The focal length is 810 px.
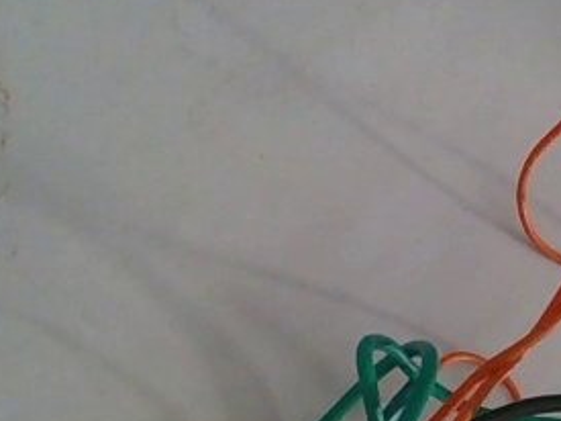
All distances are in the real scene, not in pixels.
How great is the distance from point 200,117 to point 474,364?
0.251ft

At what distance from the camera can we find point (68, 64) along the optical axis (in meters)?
0.173

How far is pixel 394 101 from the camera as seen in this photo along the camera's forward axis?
6.84 inches

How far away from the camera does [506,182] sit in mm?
172

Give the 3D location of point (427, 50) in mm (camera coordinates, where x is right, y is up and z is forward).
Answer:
(32, 35, 176)

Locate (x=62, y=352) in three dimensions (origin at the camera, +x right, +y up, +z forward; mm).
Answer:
(-42, -28, 164)

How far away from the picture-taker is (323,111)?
17.3 centimetres

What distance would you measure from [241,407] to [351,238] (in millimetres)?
42

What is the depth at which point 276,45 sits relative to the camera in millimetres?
175

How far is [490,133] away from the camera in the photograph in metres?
0.173

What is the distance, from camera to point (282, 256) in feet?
0.551

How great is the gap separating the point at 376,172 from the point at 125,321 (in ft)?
0.195

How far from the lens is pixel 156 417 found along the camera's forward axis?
0.533ft

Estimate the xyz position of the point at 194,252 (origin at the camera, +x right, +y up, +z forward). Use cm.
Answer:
(-1.7, -0.9, 16.8)

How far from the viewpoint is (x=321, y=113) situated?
0.173 meters

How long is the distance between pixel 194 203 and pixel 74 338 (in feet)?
0.117

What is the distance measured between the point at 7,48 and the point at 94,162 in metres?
0.028
